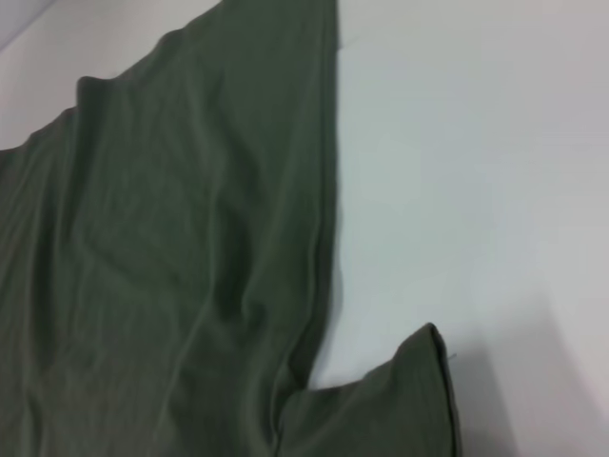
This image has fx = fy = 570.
- Need depth of the spot at pixel (1, 426) from the camera. Measure in m. No need to be exact.
- About 0.43 metres
- How far does the camera sit from the spot at pixel (218, 117) (m)? No need to be exact.
- About 0.46 metres
- what is distance of the spot at pixel (471, 412) to the camera
Measure in m. No need to be exact.
- About 0.23 metres
- I'm wondering how far the spot at pixel (295, 52) is from the spot at pixel (218, 117). Measure in m. No need to be exact.
- About 0.08 metres
